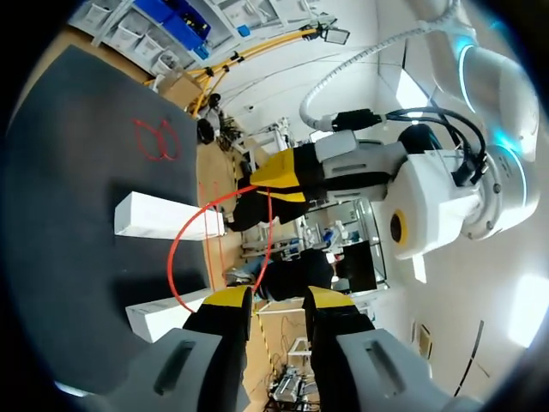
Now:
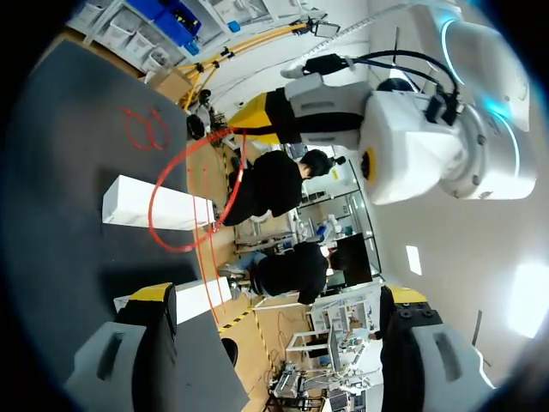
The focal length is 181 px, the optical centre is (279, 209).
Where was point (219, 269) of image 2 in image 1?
[225, 273]
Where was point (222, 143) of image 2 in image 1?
[231, 147]
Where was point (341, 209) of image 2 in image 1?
[349, 214]
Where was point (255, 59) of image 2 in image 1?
[264, 64]
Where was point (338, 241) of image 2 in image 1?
[344, 248]
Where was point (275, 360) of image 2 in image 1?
[277, 363]
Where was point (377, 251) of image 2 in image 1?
[383, 257]
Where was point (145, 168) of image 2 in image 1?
[155, 179]
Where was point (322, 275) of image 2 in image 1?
[328, 282]
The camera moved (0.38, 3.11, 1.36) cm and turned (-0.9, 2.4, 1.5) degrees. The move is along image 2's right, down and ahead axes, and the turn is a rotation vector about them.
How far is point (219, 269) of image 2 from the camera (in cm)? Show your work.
In image 1: (225, 273)
Lens distortion: small
With the camera's turn undone = (225, 273) rotated by (0.9, -2.4, -1.5) degrees = (219, 272)
Parallax in y = 272 - 269 = 3 px, too small to triangulate
Depth ≈ 168.6 cm
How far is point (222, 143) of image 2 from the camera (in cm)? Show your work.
In image 1: (231, 147)
Lens distortion: too large to triangulate
Depth ≈ 249.1 cm
